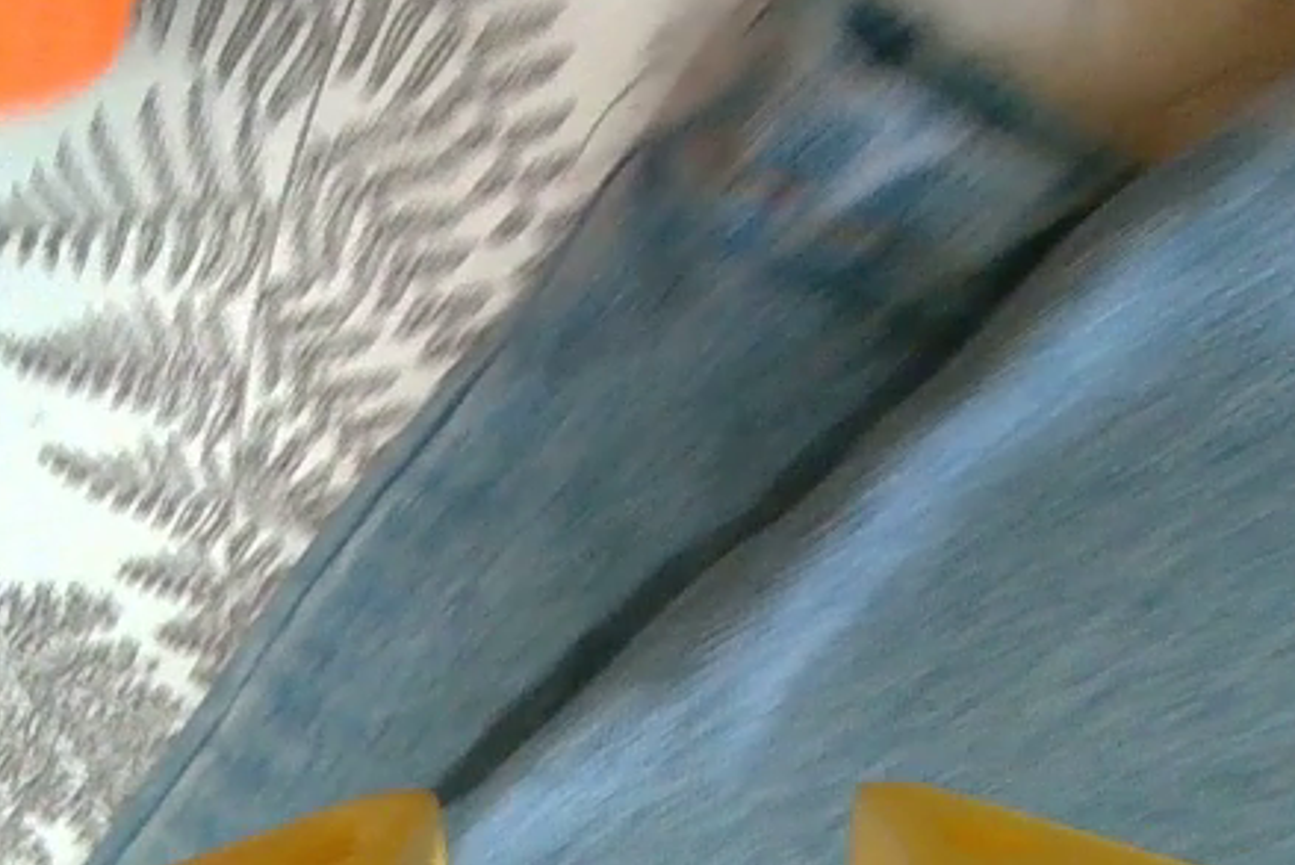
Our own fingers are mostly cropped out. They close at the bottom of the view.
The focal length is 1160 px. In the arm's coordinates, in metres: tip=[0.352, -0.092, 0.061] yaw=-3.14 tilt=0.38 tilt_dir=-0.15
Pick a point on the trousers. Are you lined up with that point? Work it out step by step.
Trousers: pixel (1098, 464)
Going straight down, the gripper lands at: (777, 595)
Gap right in the picture ≈ 0.031 m
Gap up in the picture ≈ 0.019 m
Picture right, in the arm's axes = (cos(yaw), sin(yaw)) = (cos(-3.14), sin(-3.14)) = (-1.000, -0.002)
Picture up, in the arm's axes = (-sin(yaw), cos(yaw)) = (0.002, -1.000)
Move = gap right × picture right + gap up × picture up = 0.031 × (-1.000, -0.002) + 0.019 × (0.002, -1.000) = (-0.031, -0.019) m
Goal = tip + move = (0.352, -0.092) + (-0.031, -0.019) = (0.321, -0.111) m
Length of the move = √((-0.031)² + (-0.019)²) = 0.036 m
Lined up (within 0.02 m)? 0.036 ≥ 0.02, so no
